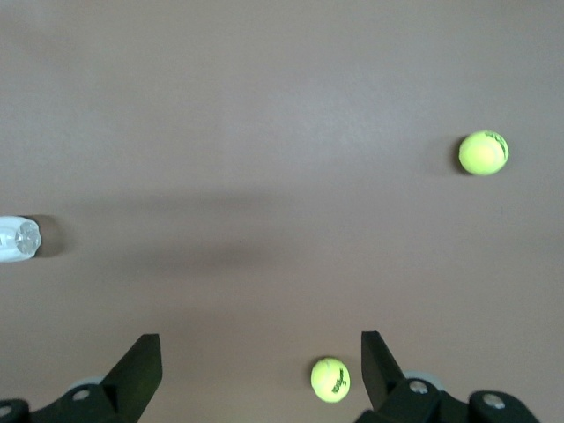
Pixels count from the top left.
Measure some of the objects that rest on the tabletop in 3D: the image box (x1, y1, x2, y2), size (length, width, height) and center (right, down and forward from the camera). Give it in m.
yellow tennis ball: [459, 130, 509, 175]; [0.064, 0.062, 0.056]; [0.308, -0.091, 0.531] m
yellow tennis ball: [311, 358, 350, 403]; [0.064, 0.058, 0.058]; [0.085, 0.291, 0.598] m

